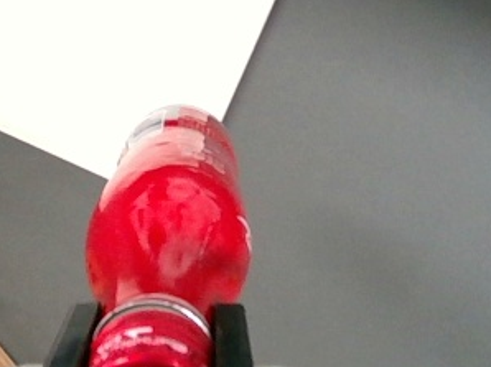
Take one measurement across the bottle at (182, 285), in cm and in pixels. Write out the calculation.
Real size ≈ 3.9 cm
Edge pixels: (91, 285), (241, 285)
Size in pixels = 241 - 91 = 150 px
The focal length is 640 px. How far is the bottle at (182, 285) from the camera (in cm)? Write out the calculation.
Distance = focal length × real size / size in pixels = 640 × 3.9 / 150 = 16.6 cm
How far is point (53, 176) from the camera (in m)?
0.591
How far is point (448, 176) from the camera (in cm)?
56.6
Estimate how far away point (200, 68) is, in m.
0.570
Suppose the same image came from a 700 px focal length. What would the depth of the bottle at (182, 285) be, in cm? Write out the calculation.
Distance = focal length × real size / size in pixels = 700 × 3.9 / 150 = 18.2 cm
